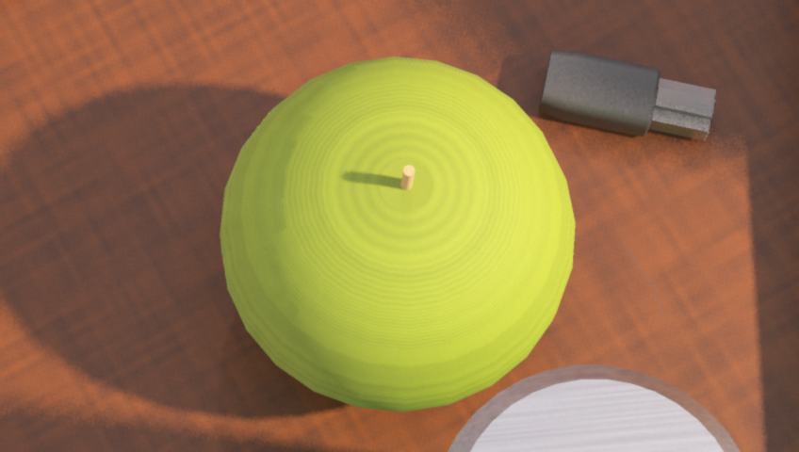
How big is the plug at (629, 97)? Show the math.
Physical span ≈ 4.3 cm
Opposite edges: (545, 80), (712, 115)
Span in the image = √((712 − 545)² + (115 − 80)²) = 171 px
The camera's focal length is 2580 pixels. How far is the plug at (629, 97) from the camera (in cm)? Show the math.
Depth = focal length × physical span ÷ span in the image = 2580 × 4.3 ÷ 171 = 64.9 cm
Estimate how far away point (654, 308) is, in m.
0.645
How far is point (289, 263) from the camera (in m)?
0.574
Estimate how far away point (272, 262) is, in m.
0.577
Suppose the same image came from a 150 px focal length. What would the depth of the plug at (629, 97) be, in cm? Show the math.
Depth = focal length × physical span ÷ span in the image = 150 × 4.3 ÷ 171 = 3.8 cm
